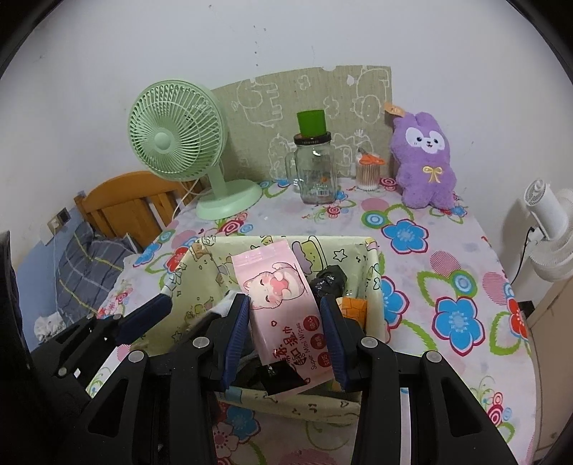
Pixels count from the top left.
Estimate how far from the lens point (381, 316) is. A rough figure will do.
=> Roughly 13 cm.
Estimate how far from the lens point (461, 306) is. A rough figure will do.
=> Roughly 21 cm.
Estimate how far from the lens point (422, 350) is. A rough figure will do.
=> Roughly 18 cm.
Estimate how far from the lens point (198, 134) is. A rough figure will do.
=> Roughly 32 cm.
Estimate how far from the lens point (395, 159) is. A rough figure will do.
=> Roughly 42 cm.
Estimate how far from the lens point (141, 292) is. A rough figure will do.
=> Roughly 33 cm.
